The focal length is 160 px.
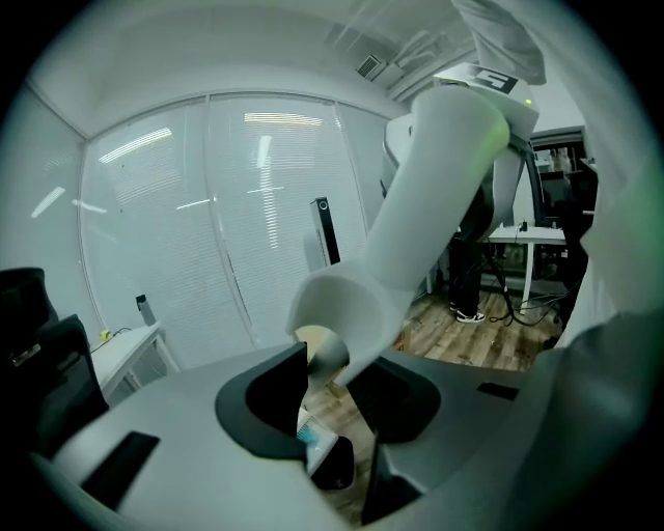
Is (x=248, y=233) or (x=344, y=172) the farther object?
(x=344, y=172)

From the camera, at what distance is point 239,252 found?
958mm

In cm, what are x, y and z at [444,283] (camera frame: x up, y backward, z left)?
(-24.7, -199.2, -170.4)

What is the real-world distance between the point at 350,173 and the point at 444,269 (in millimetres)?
2024

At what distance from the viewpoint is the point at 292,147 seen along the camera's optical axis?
1.044 meters

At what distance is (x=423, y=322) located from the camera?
55.21 inches

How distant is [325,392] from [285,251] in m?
1.052

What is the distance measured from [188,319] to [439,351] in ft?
6.075

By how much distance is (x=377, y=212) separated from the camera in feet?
4.832

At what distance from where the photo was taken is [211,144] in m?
0.773

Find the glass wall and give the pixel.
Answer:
(209, 228)

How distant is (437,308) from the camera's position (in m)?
1.523

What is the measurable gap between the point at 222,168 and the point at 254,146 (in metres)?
0.287

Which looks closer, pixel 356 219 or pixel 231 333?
pixel 231 333

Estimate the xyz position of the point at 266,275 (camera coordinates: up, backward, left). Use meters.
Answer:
(-0.059, -1.054, 0.435)

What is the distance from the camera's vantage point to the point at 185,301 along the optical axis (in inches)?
31.58

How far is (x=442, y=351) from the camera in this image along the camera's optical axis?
3.260 feet
